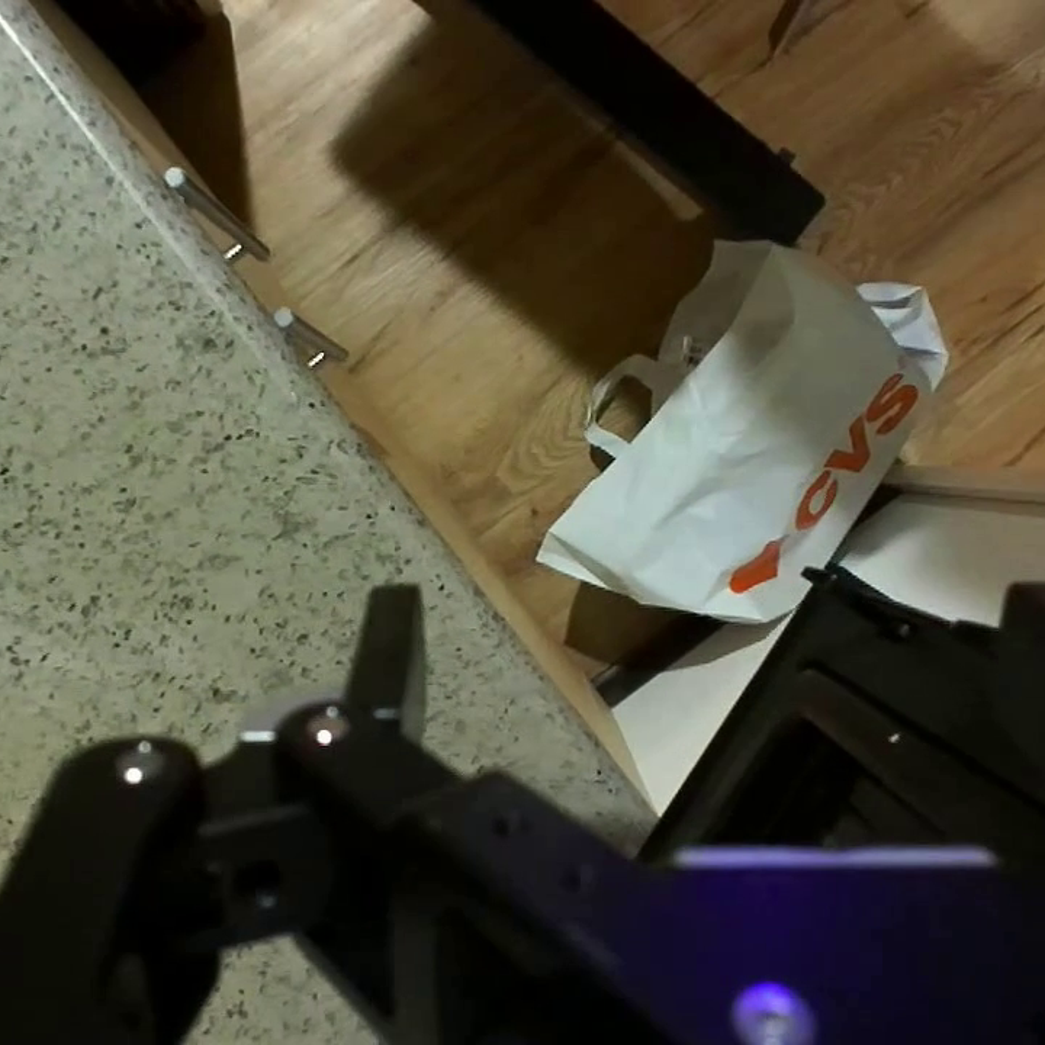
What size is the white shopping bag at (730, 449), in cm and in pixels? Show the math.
True size ≈ 33.5 cm
Endpoints: (644, 603), (829, 274)
Size in the image = √((829 − 644)² + (603 − 274)²) = 377 px
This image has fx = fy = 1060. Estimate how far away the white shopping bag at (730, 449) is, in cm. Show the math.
Depth = focal length × true size / size in the image = 1060 × 33.5 / 377 = 94.2 cm
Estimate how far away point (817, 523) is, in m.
0.988
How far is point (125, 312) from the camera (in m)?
0.385
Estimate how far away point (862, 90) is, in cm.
116.5
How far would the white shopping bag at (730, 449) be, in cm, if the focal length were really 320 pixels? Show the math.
Depth = focal length × true size / size in the image = 320 × 33.5 / 377 = 28.4 cm
